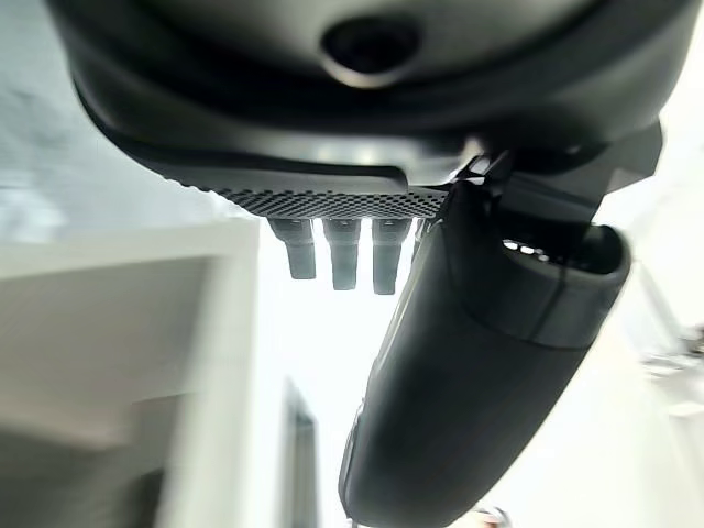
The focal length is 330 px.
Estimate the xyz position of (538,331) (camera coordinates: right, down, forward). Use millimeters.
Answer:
(35, 11, 68)

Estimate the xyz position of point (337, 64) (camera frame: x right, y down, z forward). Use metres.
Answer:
(-0.004, -0.029, 0.046)

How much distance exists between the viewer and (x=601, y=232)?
0.068 meters

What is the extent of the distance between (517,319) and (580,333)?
0.047 feet

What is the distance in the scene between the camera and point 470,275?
0.068 metres

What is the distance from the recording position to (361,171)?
61 millimetres

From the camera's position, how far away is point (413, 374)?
7.8cm

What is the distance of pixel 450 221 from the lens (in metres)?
0.069

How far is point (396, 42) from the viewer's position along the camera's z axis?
0.043 meters

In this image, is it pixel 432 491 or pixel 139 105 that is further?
pixel 432 491

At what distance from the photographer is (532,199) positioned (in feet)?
0.198

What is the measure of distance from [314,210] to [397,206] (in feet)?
0.079

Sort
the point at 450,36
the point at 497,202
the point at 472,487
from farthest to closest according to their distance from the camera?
the point at 472,487 > the point at 497,202 > the point at 450,36

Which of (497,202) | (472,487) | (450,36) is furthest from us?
(472,487)

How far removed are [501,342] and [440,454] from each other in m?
0.035

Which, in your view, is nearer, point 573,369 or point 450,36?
point 450,36

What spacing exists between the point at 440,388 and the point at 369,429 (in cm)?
2.7

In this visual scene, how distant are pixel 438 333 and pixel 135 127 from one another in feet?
0.217

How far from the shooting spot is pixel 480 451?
0.081 m

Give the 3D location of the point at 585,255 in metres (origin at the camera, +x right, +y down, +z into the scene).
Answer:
(0.043, -0.004, 0.066)

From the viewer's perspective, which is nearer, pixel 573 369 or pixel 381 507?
pixel 573 369

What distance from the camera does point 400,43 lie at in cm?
4.3
